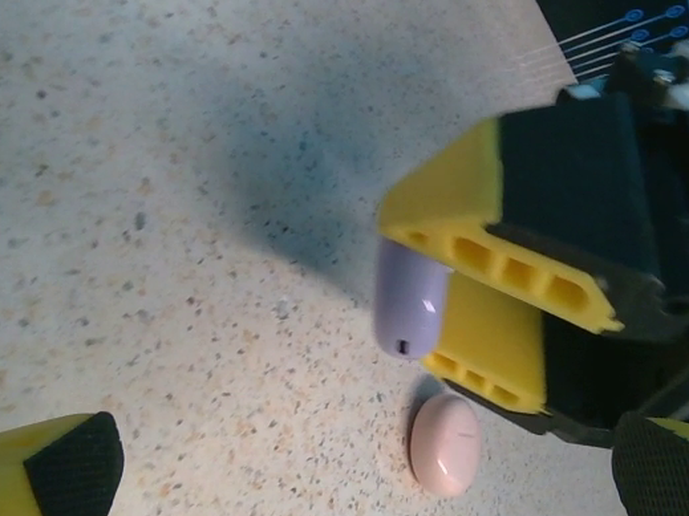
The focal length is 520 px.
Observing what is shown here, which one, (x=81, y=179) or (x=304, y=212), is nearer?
(x=81, y=179)

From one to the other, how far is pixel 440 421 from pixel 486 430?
9.5 centimetres

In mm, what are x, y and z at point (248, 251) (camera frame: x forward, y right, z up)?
(188, -34, 2)

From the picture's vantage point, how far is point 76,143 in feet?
0.47

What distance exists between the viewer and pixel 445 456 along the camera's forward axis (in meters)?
0.24

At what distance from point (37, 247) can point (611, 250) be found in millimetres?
136

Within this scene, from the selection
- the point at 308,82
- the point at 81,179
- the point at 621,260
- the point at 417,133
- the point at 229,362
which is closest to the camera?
the point at 621,260

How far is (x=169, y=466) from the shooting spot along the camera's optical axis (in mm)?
153

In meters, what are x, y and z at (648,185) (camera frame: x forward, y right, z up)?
(0.120, 0.072, 0.017)

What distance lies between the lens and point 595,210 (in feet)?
0.36

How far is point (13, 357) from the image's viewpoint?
0.12m

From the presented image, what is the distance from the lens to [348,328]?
22.8cm

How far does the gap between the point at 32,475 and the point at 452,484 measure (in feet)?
0.69

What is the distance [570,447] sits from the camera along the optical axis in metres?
0.46

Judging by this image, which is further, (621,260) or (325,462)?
(325,462)

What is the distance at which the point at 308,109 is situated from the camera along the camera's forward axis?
0.740 ft

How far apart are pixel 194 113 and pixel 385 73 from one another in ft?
0.45

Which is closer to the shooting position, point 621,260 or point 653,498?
point 653,498

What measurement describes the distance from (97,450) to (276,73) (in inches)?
6.43

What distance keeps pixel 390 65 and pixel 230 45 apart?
0.12 meters

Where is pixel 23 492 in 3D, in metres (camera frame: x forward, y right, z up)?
(0.073, -0.045, -0.033)

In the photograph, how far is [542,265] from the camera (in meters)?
0.11

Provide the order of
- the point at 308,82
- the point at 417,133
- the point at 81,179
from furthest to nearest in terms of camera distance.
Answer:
the point at 417,133, the point at 308,82, the point at 81,179
